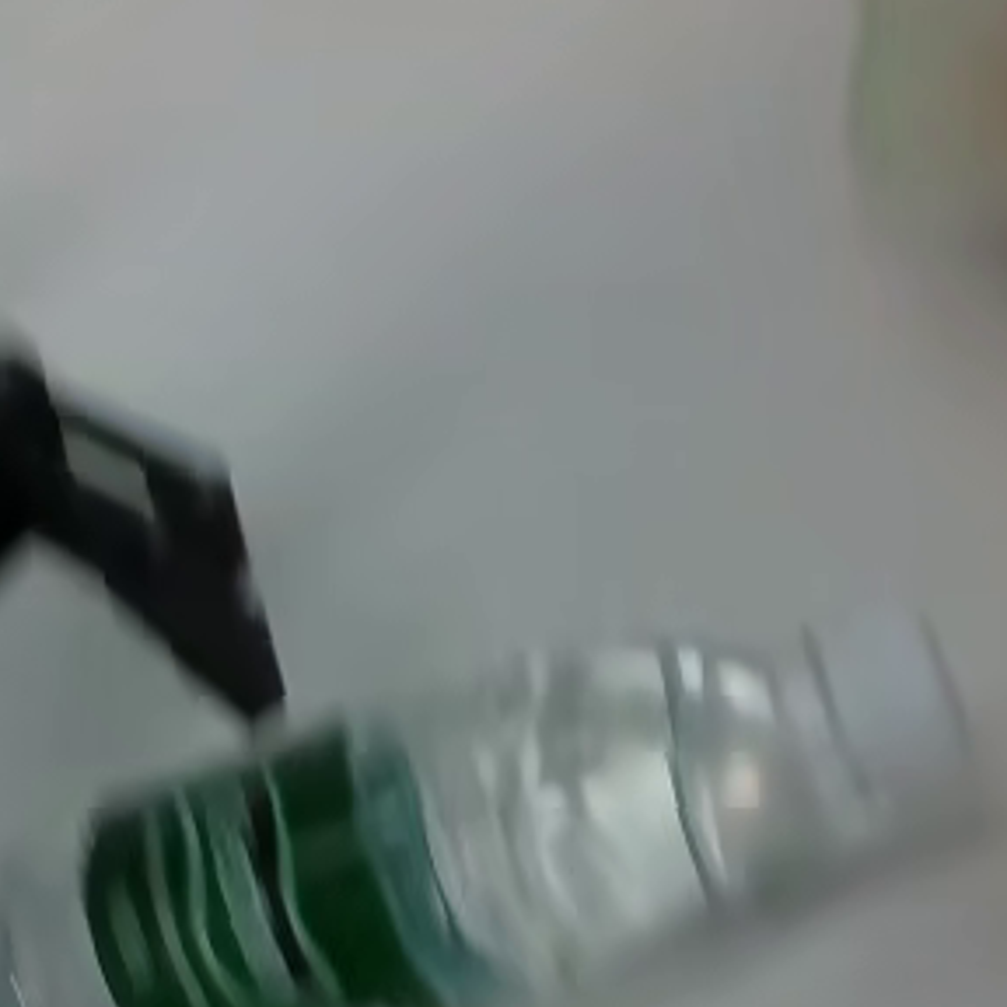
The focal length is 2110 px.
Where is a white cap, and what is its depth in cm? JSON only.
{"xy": [889, 690], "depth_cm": 34.5}
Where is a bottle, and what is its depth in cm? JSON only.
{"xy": [445, 858], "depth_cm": 35.6}
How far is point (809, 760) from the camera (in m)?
0.35
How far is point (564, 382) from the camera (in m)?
0.50
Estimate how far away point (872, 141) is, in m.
0.41
